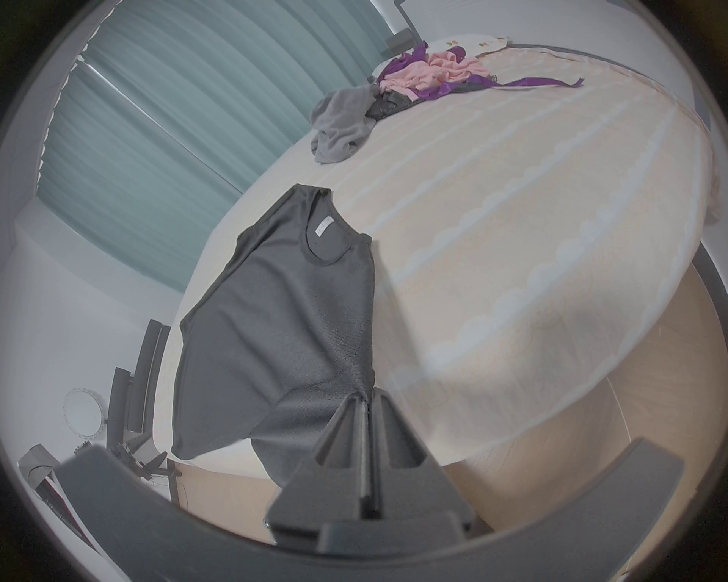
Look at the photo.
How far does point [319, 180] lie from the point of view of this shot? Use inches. 14.5 in
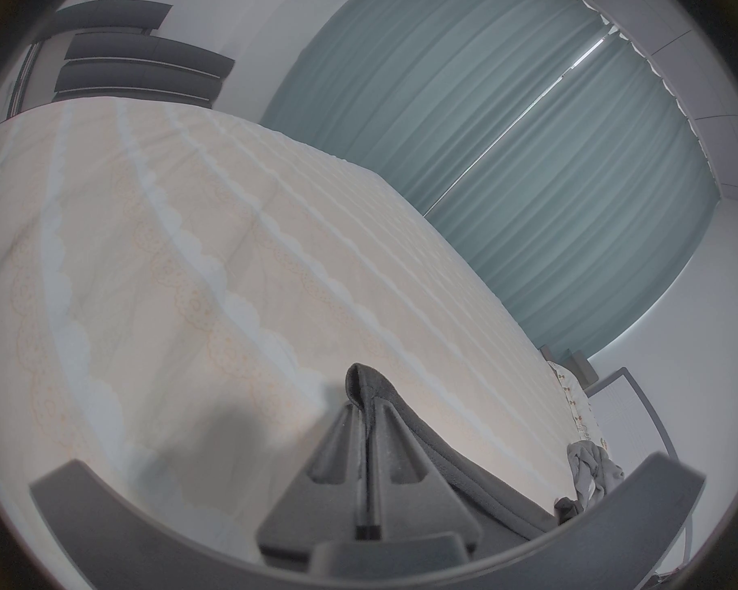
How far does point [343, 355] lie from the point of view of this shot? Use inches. 5.1 in
